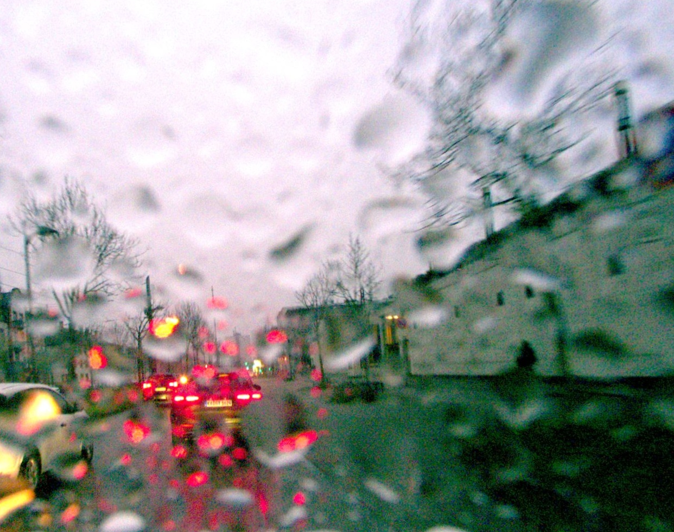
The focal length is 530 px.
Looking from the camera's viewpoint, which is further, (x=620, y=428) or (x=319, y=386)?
(x=319, y=386)

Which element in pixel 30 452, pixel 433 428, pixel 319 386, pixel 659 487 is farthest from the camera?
pixel 319 386

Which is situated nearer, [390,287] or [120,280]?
[120,280]

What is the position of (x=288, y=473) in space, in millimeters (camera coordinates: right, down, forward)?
(-682, 2888, 7179)

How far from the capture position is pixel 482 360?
27.1 metres

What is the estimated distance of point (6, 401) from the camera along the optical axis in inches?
217

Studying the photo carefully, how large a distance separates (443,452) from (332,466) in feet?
5.63

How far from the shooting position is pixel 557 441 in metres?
7.62

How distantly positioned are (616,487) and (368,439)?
18.0ft

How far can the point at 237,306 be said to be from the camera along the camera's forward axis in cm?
938

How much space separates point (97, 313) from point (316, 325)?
3457 centimetres

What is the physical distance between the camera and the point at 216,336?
362 inches

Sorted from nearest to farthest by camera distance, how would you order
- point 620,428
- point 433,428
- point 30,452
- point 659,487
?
1. point 659,487
2. point 30,452
3. point 620,428
4. point 433,428

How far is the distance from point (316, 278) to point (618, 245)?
96.7 ft

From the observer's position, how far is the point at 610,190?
454 centimetres

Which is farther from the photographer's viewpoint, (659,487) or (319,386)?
(319,386)

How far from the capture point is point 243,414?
898cm

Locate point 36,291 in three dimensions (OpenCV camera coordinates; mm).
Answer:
(-10735, 709, 17145)

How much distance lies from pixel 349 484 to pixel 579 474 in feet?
8.20

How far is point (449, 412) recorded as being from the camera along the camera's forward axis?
44.1 feet

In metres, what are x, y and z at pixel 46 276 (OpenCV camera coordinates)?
(-11.08, 0.18, 18.56)

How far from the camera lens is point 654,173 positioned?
443 centimetres

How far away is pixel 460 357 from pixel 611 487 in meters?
25.1
